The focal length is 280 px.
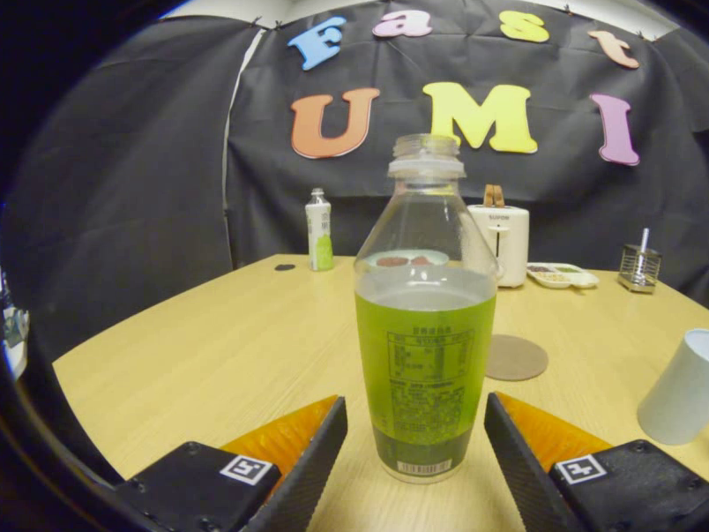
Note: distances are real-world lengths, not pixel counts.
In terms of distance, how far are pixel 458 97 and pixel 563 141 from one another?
0.362 m

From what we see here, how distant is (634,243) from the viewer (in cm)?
55.6

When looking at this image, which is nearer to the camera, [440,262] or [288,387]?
[440,262]

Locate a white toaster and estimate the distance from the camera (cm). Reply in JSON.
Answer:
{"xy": [505, 239], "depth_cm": 44.4}

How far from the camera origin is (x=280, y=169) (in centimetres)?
90.3

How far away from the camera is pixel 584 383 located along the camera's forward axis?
176 millimetres

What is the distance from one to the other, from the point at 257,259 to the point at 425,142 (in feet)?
3.251

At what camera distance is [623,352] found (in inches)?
8.12

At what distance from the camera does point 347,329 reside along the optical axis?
0.351 metres

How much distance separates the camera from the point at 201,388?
0.723 ft

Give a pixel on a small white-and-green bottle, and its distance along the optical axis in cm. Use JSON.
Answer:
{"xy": [319, 230], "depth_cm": 65.4}

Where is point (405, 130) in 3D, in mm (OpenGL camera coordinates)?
(131, 491, -785)

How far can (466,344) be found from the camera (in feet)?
0.316

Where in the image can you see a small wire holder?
(639, 266)

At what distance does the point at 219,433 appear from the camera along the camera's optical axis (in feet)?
0.535

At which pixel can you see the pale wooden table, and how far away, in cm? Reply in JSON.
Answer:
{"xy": [218, 352], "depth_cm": 29.3}

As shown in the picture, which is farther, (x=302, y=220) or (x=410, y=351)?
(x=302, y=220)

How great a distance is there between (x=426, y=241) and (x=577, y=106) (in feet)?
3.145

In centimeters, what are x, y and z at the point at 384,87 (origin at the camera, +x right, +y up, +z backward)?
(5.5, 70.1, -78.2)

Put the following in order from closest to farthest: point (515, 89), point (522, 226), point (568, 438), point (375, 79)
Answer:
1. point (568, 438)
2. point (522, 226)
3. point (515, 89)
4. point (375, 79)

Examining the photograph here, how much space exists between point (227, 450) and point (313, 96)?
1.101 m

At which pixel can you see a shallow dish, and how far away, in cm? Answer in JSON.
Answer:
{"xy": [563, 274], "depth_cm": 48.6}

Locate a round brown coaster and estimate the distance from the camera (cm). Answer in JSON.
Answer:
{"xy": [515, 357], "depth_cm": 24.6}
